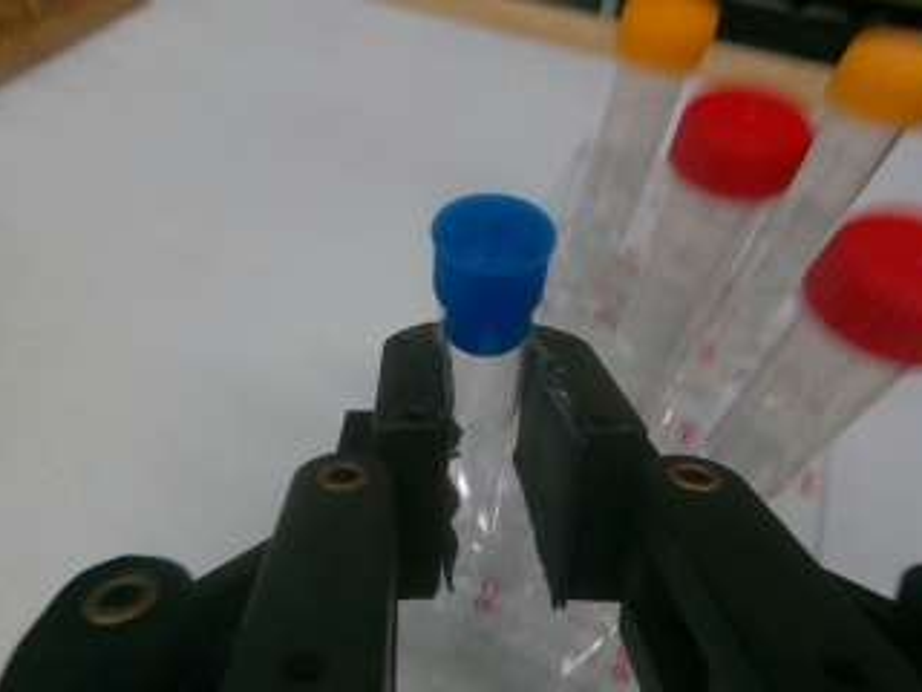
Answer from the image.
1. So how far away from us is the red cap @ (741, 142) in this picture, in m?
0.097 m
2. Not the length, the width: how wide is the red cap @ (741, 142), in m?
0.020 m
3. Give an estimate of the overall length of the blue cap @ (494, 232). Measure in m.
0.020 m
4. Could you tell me the width of the blue cap @ (494, 232), in m?
0.012 m
